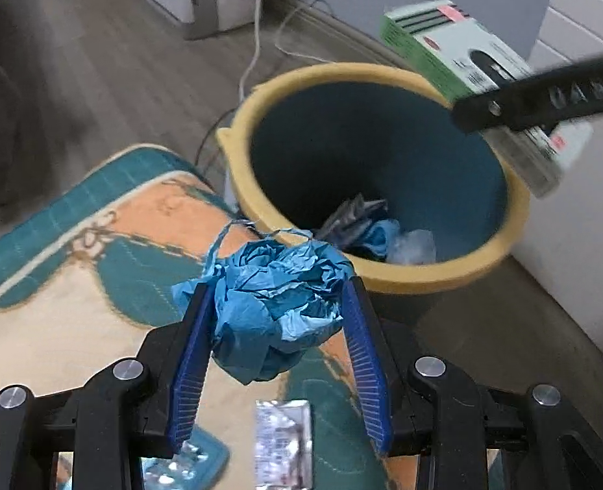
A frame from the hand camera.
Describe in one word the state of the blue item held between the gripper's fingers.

Crumpled

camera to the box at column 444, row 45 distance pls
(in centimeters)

Roughly 18.4 centimeters

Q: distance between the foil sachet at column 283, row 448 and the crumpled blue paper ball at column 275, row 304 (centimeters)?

Roughly 12.9 centimeters

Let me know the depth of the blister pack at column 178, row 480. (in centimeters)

Roughly 19.5 centimeters

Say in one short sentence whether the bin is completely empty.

No, there are some items inside the bin.

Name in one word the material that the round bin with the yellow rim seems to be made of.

Plastic

